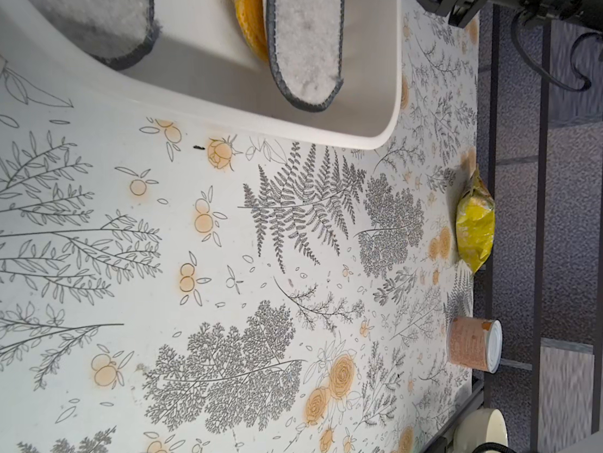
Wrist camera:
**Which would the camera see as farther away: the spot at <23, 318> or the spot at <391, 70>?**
The spot at <391, 70>.

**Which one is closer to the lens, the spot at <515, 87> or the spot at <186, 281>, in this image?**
The spot at <186, 281>.

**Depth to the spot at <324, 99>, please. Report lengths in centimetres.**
26.9 centimeters.

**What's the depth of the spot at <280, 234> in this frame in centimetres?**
28.7 centimeters.

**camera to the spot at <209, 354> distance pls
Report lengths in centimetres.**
23.8 centimeters.

